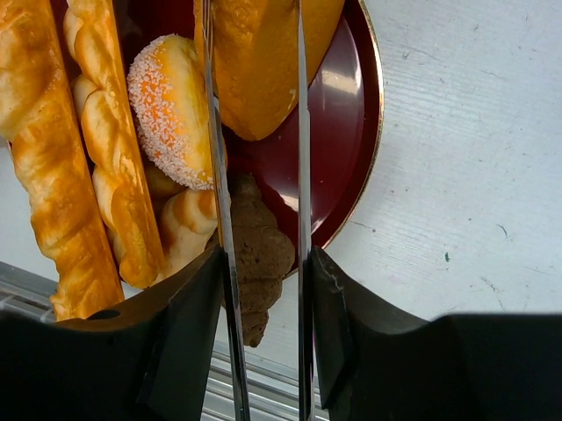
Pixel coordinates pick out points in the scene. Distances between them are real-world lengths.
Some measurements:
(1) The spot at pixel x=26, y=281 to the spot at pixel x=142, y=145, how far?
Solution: Approximately 28.0 cm
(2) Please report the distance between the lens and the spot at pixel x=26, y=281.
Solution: Approximately 36.9 cm
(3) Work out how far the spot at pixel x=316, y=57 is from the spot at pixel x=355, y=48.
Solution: Approximately 3.3 cm
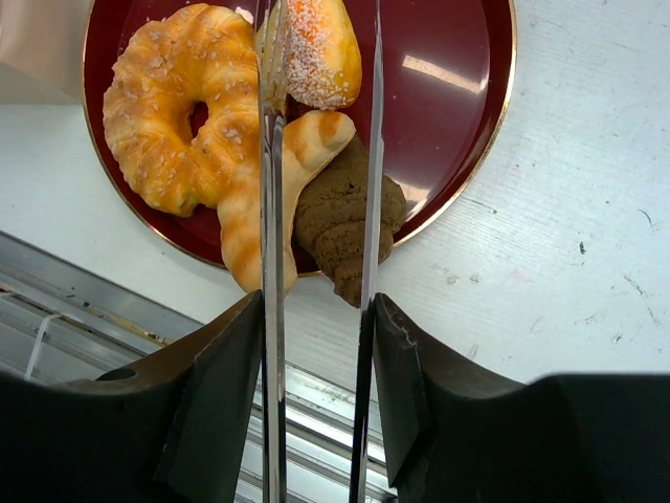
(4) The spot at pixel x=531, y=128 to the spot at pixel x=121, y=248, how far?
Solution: Approximately 31.5 cm
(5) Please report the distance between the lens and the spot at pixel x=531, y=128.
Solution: Approximately 27.8 cm
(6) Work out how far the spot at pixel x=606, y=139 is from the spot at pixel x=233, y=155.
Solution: Approximately 24.7 cm
